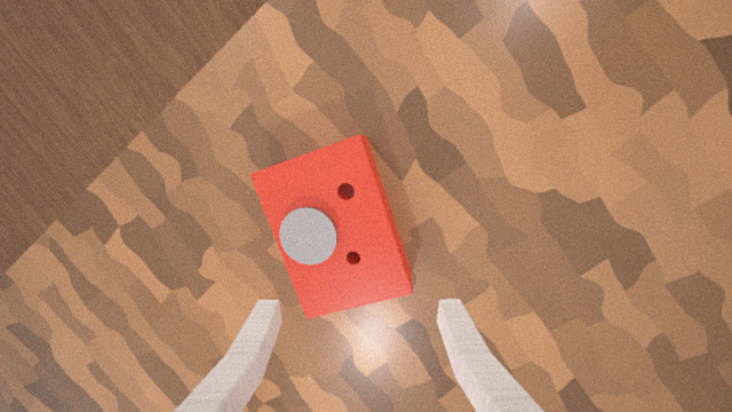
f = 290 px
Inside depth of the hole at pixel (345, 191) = 2 centimetres
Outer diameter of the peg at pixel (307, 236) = 5 centimetres
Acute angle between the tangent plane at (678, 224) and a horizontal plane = 0°
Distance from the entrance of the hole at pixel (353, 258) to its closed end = 2 centimetres
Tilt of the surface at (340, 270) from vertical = 90°
